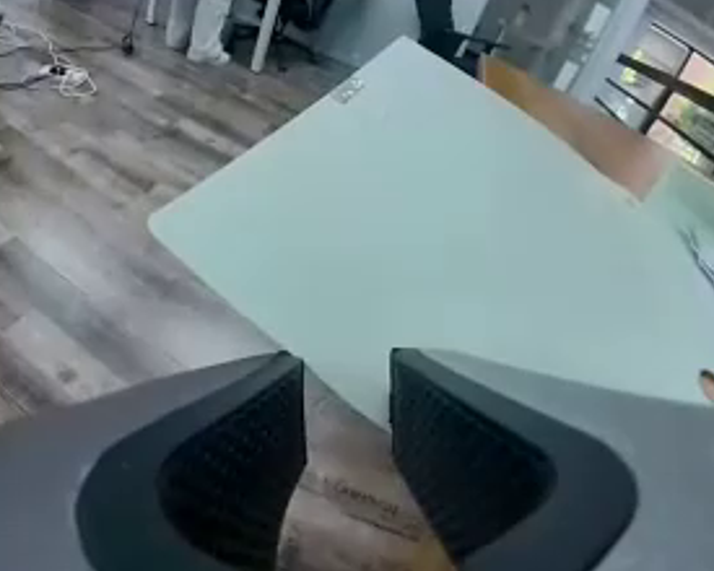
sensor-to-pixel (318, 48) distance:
2.74 meters
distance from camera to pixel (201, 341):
0.97 meters
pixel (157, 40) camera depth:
1.89 meters
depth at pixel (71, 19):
1.68 meters
